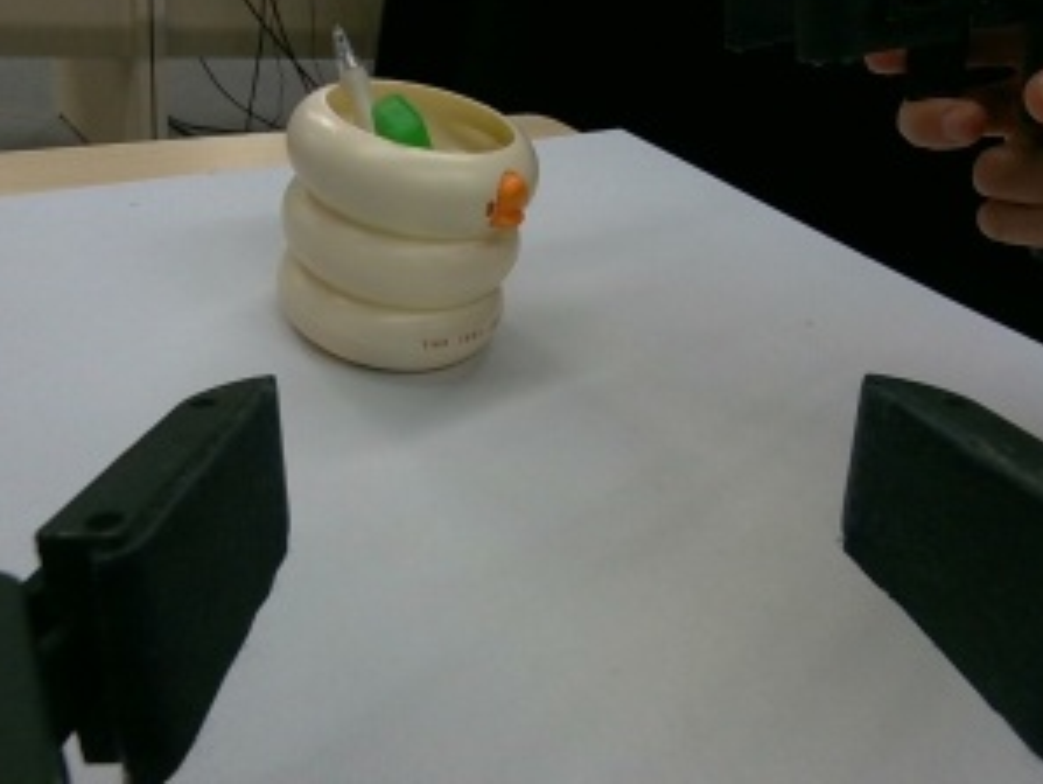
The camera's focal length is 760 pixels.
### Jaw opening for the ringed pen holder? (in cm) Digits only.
9.3

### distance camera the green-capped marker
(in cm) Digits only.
28.2

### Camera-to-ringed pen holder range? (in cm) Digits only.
27.6

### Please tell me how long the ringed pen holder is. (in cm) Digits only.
13.1

